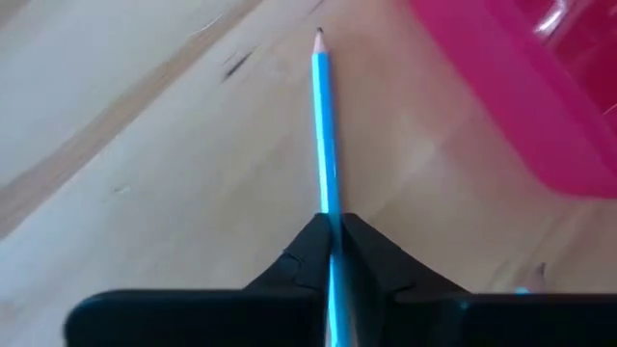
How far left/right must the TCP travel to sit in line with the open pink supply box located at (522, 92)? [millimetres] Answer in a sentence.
Measured sideways from the fingers, the position of the open pink supply box located at (522, 92) is 68 mm to the right.
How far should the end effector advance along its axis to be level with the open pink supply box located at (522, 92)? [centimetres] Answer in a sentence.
Measured along the approach axis, the fingertips are short of the open pink supply box located at (522, 92) by 2.2 cm.
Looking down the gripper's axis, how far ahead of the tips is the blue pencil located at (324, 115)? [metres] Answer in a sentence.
Depth-wise, along the approach, the blue pencil located at (324, 115) lies in front of the fingers by 0.009 m.
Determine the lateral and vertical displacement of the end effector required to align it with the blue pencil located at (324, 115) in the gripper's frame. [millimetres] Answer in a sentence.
Aligning the claw with the blue pencil located at (324, 115) in the gripper's own frame takes 6 mm to the left and 39 mm up.
